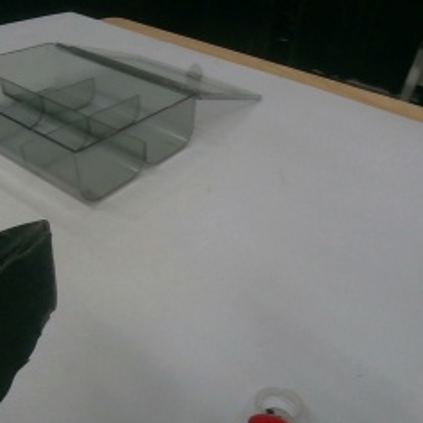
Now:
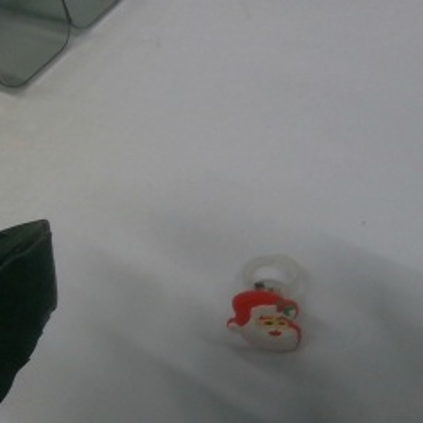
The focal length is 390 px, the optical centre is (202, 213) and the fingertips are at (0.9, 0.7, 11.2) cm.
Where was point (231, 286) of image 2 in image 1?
[243, 408]
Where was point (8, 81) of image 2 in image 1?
[87, 194]
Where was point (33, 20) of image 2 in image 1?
[115, 150]
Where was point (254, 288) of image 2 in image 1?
[266, 412]
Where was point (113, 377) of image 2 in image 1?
out of view
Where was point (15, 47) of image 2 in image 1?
[97, 168]
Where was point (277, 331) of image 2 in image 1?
out of view
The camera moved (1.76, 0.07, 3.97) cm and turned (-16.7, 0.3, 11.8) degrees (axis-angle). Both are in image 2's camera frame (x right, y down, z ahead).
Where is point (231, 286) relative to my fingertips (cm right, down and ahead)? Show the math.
Same point in image 1: (243, 408)
Lens distortion: small
Without the rotation = (243, 408) rotated by (16.7, -0.3, -11.8) degrees = (262, 271)
Shift in x = 262 - 231 = 31 px
Pixels from centre = 262 - 202 = 60 px
Depth = (focal length * move right - pixels from centre * move ahead) / shift = (390 * 1.76 - 60 * 3.97) / 31 = (686.4 - 238.2) / 31 = 448.2 / 31 = 14.5 cm
Right of the camera = (x - centre x) * depth / focal length = (231 - 202) * 14.5 / 390 = 1.1 cm
Down from the camera = (y - centre y) * depth / focal length = (286 - 213) * 14.5 / 390 = 2.7 cm
Offset = (right, down, depth) - fingertips = (1.1, 2.7, 14.5) - (0.9, 0.7, 11.2) = (0.2, 2.0, 3.3) cm
If I closed now, would that point be between the fingertips? no
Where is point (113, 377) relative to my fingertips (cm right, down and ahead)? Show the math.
Same point in image 1: out of view, so can't triangulate
Depth by eye ≈ 12.8 cm
Right of the camera = (x - centre x) * depth / focal length = (113 - 202) * 12.8 / 390 = -2.9 cm
Down from the camera = (y - centre y) * depth / focal length = (377 - 213) * 12.8 / 390 = 5.4 cm
Offset = (right, down, depth) - fingertips = (-2.9, 5.4, 12.8) - (0.9, 0.7, 11.2) = (-3.8, 4.7, 1.6) cm
If I closed now, would that point be between the fingertips? no
